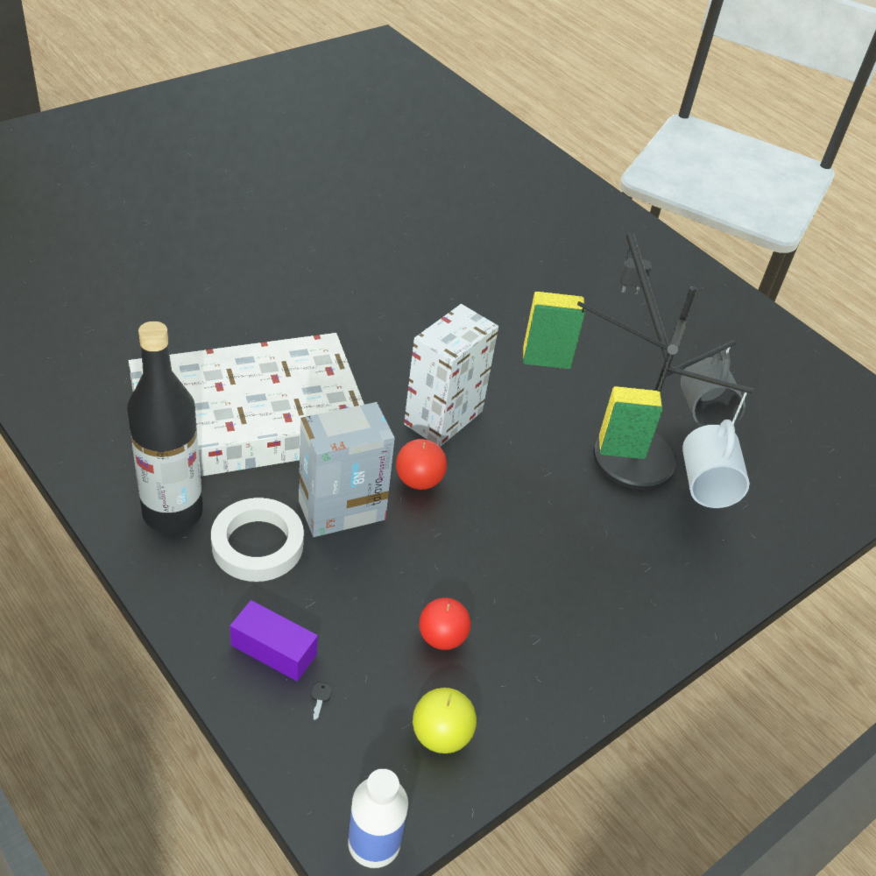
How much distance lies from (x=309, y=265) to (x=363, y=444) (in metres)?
0.57

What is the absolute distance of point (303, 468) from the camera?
1348mm

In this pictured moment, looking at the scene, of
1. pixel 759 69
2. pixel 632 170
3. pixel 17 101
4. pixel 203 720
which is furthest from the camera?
pixel 759 69

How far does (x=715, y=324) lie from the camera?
176.6 cm

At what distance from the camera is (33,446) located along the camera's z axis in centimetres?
143.5

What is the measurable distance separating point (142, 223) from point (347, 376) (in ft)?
1.73

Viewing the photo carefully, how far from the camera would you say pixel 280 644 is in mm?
1220

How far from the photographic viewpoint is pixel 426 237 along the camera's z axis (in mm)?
1847

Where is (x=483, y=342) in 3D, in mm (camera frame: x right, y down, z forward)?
(61, -126, 1443)

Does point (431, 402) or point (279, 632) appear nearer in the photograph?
point (279, 632)

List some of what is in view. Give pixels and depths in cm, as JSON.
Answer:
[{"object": "key", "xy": [321, 696], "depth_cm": 122.0}, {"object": "sponge", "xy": [553, 330], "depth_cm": 136.9}]

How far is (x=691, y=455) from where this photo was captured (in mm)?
1432

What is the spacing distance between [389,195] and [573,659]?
96.6cm

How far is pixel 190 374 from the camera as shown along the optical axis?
1483mm

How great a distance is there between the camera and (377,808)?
102.6 cm

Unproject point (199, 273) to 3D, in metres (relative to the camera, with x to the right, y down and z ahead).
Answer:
(-0.377, -0.259, 1.717)

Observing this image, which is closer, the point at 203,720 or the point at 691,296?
the point at 203,720

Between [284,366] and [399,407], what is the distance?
17.3cm
